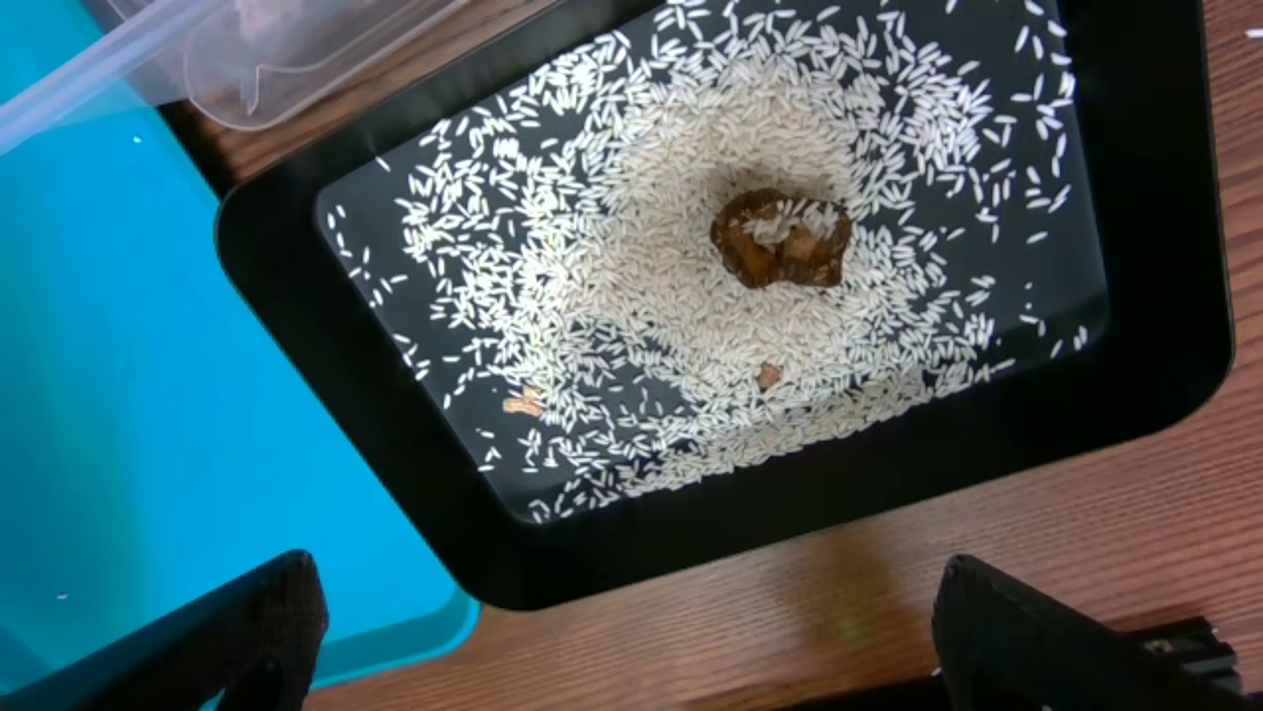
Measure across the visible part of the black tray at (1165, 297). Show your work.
True size ≈ 27.3 cm
Opposite edges: (304, 375), (1211, 116)
Size in pixels = √((1211 - 304)² + (375 - 116)²) = 943 px
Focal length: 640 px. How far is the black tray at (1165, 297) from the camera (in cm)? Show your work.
Depth = focal length × true size / size in pixels = 640 × 27.3 / 943 = 18.5 cm
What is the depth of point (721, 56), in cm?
19.8
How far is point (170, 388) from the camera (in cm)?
27.3
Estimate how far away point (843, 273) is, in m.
0.224
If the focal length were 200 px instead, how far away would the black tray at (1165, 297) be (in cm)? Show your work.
Depth = focal length × true size / size in pixels = 200 × 27.3 / 943 = 5.8 cm
